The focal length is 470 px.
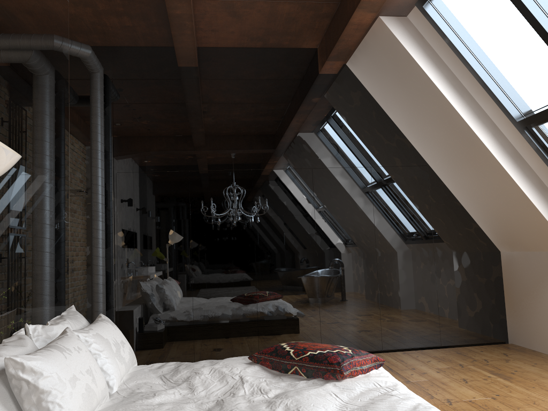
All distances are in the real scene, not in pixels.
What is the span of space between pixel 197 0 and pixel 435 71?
222 centimetres

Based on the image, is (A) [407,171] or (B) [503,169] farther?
(A) [407,171]

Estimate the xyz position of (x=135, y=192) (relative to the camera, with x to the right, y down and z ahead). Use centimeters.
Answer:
(-144, -14, 492)

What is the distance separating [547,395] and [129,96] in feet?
15.1

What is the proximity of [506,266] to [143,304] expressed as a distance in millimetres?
3936

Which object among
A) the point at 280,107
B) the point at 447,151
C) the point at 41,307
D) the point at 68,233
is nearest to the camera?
the point at 41,307

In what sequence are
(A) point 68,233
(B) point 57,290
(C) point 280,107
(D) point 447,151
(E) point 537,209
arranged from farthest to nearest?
(C) point 280,107 → (D) point 447,151 → (E) point 537,209 → (A) point 68,233 → (B) point 57,290

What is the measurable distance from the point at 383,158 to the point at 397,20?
1.52 metres

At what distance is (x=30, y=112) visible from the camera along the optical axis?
3181 millimetres

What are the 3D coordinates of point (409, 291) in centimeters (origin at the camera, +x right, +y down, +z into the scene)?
(148, 94, 517)

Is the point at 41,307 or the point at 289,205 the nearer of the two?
the point at 41,307

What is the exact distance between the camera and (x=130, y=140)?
4968 mm

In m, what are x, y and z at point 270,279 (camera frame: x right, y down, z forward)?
(-0.04, 0.78, 5.00)

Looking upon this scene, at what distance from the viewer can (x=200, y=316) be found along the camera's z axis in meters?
4.88

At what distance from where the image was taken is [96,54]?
5.01 meters

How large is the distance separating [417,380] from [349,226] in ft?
5.80

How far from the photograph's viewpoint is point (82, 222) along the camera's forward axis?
4825mm

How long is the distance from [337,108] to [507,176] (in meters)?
1.89

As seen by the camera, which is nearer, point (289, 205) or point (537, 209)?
point (537, 209)

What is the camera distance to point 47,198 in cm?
344

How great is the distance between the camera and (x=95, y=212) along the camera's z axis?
4.61m

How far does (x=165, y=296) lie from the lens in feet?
15.9

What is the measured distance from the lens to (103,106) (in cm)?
478
